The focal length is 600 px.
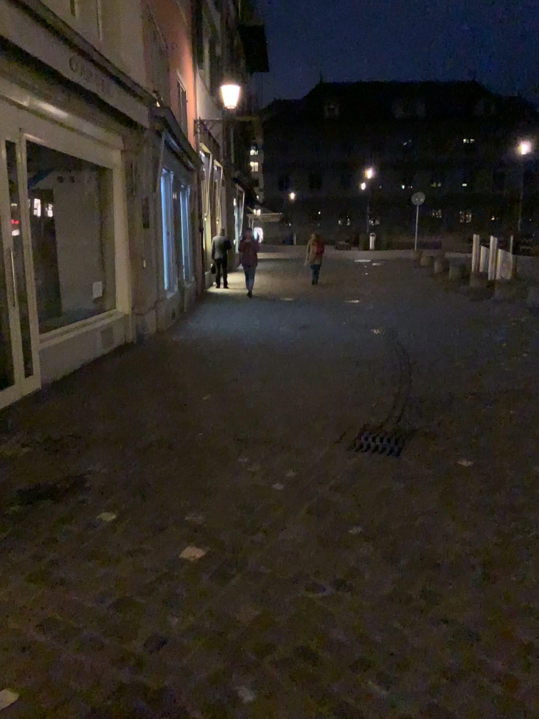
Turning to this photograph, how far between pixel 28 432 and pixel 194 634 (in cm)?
275

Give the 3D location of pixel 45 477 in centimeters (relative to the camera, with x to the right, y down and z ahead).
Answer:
(-133, 75, 355)

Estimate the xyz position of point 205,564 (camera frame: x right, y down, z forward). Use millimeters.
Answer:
(-273, 917, 2568)

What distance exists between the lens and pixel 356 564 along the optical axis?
2.58m

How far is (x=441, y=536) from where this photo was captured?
2.85 metres

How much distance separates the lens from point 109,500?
3227 mm

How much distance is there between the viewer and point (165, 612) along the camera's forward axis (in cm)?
222

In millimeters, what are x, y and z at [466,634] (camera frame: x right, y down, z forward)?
(695, 995, 2096)

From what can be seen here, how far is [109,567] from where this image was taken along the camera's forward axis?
99.9 inches

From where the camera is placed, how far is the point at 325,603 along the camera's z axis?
2.28m

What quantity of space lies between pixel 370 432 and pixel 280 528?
1.75m

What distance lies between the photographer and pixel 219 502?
3215 mm

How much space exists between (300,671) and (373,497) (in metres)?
1.53

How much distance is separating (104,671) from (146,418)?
2.92 metres

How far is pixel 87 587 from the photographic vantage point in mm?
2389

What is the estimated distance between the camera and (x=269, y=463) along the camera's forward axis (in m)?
3.84

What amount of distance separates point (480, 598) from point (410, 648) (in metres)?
0.46
